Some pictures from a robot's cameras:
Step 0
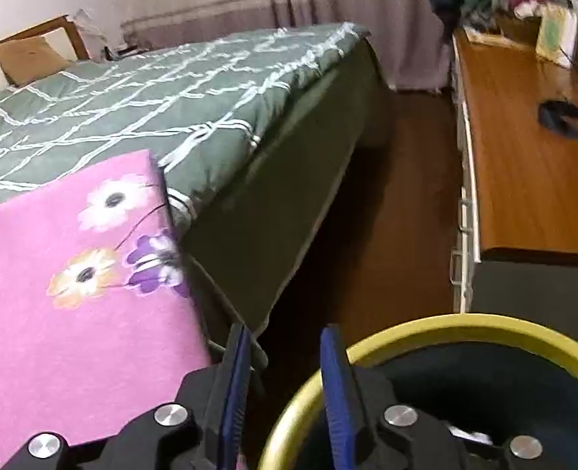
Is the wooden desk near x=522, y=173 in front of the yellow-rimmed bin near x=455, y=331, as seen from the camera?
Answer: No.
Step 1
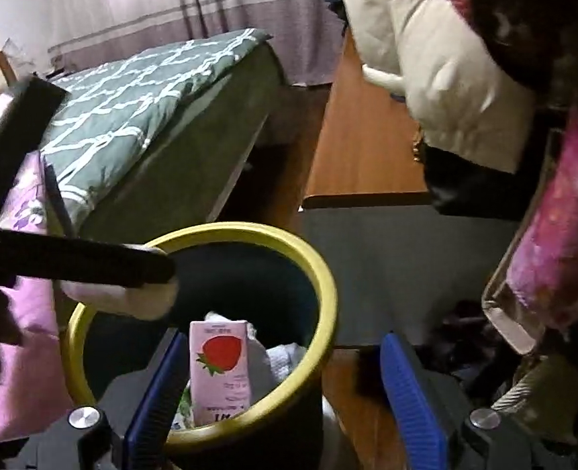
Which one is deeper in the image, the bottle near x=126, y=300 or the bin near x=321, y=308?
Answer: bin
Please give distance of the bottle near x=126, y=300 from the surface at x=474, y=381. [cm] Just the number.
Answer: 56.7
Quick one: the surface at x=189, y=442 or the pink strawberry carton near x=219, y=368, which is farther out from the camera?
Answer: pink strawberry carton near x=219, y=368
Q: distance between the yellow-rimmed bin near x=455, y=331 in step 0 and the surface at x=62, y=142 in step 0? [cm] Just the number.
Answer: 134.1
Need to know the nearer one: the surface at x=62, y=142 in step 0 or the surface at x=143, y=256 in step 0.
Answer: surface at x=143, y=256 in step 0
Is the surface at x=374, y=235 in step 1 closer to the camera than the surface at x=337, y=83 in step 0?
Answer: Yes.
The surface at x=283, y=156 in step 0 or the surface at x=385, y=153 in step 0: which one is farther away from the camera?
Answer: surface at x=385, y=153 in step 0
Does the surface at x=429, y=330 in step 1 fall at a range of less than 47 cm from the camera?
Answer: No.
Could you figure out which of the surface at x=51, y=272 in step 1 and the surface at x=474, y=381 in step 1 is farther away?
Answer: surface at x=474, y=381 in step 1
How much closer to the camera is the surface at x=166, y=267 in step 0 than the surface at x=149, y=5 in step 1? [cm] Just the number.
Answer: 244.1
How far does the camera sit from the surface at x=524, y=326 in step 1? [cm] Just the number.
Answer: 29.8
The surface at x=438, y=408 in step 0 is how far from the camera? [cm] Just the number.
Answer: 27.5
